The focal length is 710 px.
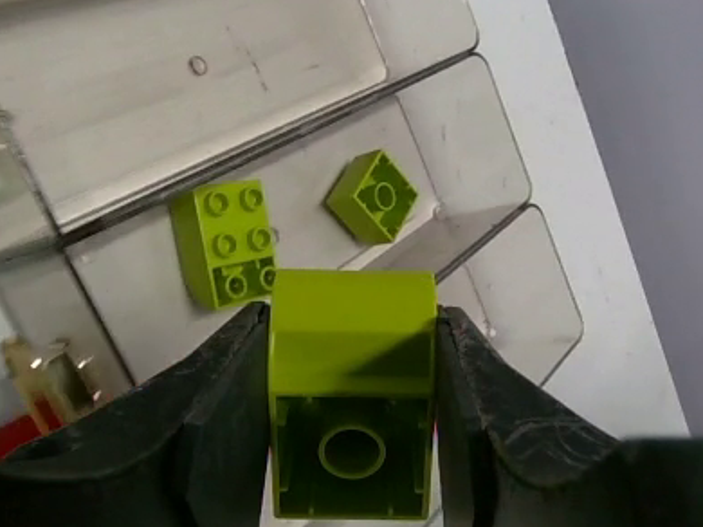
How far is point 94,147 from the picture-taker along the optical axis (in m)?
0.263

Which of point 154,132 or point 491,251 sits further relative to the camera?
point 491,251

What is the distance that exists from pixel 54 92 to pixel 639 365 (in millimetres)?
448

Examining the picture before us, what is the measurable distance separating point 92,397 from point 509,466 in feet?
0.558

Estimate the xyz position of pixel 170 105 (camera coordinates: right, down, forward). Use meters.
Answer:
(-0.073, -0.064, 0.286)

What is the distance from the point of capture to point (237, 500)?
10.8 centimetres

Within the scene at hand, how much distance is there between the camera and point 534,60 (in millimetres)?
477

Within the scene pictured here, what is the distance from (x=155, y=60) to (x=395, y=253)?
0.148 metres

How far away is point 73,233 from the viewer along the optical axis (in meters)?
0.255

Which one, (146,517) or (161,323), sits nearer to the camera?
(146,517)

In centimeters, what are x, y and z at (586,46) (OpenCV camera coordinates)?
(18.7, -17.2, 54.7)

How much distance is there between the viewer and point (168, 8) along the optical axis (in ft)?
0.951

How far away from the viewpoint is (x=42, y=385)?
205 millimetres

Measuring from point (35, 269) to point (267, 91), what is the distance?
14.9 centimetres

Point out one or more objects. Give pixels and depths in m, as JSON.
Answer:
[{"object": "yellow-green lego", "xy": [350, 361], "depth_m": 0.133}]

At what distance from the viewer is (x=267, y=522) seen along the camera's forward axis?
0.977ft

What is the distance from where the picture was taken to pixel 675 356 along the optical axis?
0.612 meters

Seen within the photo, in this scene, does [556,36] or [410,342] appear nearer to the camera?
[410,342]
